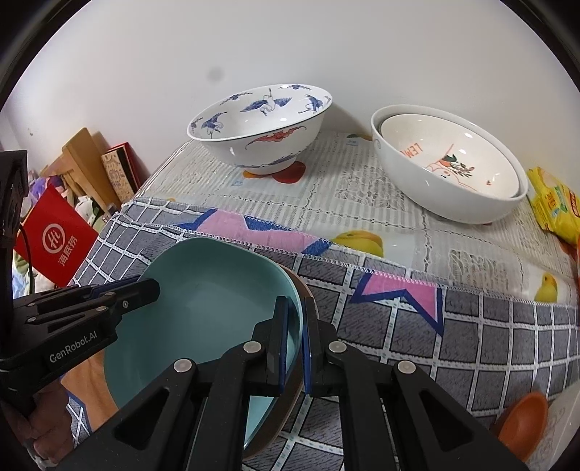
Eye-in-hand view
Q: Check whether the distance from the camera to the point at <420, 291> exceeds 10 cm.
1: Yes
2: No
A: 1
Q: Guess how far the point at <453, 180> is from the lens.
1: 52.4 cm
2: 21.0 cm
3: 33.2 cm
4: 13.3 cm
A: 2
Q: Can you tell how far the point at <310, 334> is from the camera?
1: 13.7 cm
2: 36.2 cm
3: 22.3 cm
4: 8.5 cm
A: 4
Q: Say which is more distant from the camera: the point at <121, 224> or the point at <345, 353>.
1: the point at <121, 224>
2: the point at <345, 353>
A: 1
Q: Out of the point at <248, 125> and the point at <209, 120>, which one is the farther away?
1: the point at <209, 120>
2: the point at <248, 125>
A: 2
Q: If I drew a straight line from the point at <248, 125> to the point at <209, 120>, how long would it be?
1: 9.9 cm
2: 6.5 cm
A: 2
